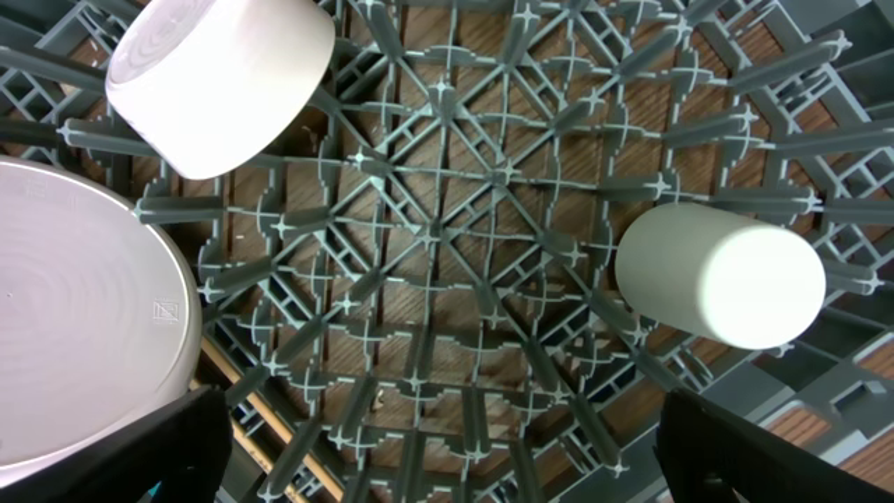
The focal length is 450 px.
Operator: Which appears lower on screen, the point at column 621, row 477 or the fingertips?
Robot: The point at column 621, row 477.
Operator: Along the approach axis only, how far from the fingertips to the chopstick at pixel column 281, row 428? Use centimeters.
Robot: About 15.7 centimeters.
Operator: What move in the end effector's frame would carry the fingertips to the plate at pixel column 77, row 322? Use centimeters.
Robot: Left by 18.1 centimeters, down by 5.3 centimeters, forward by 11.4 centimeters.
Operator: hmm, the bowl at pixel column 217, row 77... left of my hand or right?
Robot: Left.
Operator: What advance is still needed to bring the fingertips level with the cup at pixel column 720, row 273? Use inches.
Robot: About 4.4 inches.
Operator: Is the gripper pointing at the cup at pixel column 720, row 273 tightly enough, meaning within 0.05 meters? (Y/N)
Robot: N.
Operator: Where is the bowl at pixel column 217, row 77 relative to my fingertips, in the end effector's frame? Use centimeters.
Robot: Left by 9.9 centimeters, up by 5.8 centimeters, forward by 13.6 centimeters.
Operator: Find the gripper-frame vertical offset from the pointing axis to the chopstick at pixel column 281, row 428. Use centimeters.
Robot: Down by 16.8 centimeters.
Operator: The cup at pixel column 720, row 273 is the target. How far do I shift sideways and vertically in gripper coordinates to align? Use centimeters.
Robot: Right by 12.6 centimeters, down by 2.4 centimeters.
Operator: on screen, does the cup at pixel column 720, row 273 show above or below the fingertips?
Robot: Above.
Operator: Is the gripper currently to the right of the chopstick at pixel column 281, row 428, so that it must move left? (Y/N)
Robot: Y.
